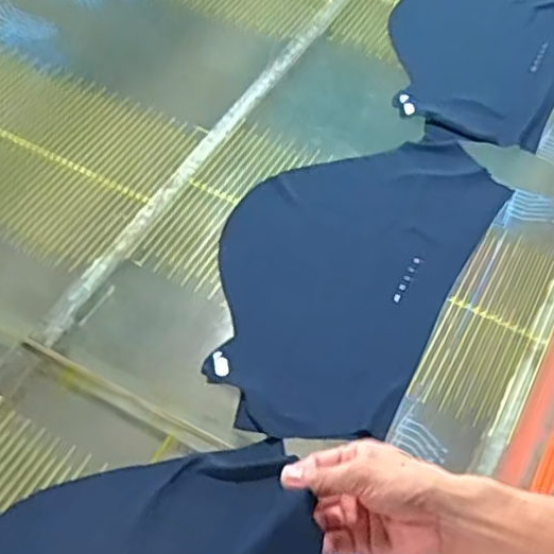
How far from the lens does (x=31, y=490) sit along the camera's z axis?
732 mm

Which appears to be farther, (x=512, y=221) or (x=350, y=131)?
(x=350, y=131)

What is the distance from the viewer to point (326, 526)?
52.0 centimetres

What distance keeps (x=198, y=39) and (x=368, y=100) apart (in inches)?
11.23

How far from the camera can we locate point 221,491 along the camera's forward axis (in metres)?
0.723

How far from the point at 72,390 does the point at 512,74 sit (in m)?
0.787

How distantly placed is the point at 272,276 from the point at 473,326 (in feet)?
0.817

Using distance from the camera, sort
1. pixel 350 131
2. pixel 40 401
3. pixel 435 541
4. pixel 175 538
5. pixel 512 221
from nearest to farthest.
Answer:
pixel 435 541
pixel 175 538
pixel 40 401
pixel 512 221
pixel 350 131

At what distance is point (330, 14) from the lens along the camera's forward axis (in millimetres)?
1126

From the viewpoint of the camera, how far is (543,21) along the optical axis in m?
1.152

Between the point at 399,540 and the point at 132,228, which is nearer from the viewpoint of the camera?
the point at 399,540

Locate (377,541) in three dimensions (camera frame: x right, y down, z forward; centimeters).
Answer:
(7.3, 19.0, 50.6)

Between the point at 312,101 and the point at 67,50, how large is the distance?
375 millimetres

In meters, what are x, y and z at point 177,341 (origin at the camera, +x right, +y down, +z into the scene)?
(-0.111, 0.074, 0.832)

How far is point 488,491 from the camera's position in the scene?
477 millimetres

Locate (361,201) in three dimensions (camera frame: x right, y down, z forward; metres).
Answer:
(0.111, -0.098, 0.914)

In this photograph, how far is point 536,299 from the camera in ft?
2.770

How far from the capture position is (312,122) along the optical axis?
996 mm

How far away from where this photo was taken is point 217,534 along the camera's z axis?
702mm

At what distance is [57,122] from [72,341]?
324mm

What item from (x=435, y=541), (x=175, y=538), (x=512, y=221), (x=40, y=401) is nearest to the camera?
(x=435, y=541)

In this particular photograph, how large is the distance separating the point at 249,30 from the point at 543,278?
1.923 feet

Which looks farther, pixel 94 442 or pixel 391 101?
pixel 391 101
